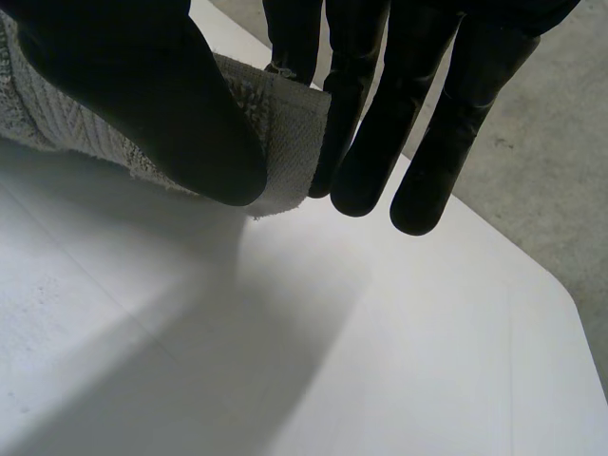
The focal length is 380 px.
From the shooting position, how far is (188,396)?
0.168 meters

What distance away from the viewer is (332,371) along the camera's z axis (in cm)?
22.0

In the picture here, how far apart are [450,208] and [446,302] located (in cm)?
25.2

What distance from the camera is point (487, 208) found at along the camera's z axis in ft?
1.997

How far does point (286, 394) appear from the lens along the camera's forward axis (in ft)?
0.635

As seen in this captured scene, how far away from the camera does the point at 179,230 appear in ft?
0.788

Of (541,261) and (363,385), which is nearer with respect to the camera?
(363,385)

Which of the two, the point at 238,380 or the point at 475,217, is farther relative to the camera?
the point at 475,217

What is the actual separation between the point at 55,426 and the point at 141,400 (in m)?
0.031

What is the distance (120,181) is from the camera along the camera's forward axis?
9.57 inches

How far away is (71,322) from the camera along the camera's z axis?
16.5cm

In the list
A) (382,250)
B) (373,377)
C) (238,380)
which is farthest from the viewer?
(382,250)

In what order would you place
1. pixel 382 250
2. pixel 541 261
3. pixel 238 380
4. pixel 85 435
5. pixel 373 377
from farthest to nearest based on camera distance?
pixel 541 261 > pixel 382 250 > pixel 373 377 > pixel 238 380 > pixel 85 435

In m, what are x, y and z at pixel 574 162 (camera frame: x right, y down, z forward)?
(0.395, -0.089, 0.534)

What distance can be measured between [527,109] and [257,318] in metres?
0.524

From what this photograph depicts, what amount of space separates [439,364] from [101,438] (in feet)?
0.732

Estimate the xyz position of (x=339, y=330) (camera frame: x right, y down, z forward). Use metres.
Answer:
(0.026, 0.070, 0.248)

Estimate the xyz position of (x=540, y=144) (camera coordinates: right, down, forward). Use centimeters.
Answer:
(35.2, -11.8, 54.6)

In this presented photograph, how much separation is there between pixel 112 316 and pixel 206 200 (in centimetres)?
11.7

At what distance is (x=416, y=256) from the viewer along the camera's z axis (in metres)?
0.379

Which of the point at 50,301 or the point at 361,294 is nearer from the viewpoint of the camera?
the point at 50,301

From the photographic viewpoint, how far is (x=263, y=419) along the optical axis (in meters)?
0.178

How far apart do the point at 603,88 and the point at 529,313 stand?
0.322 m
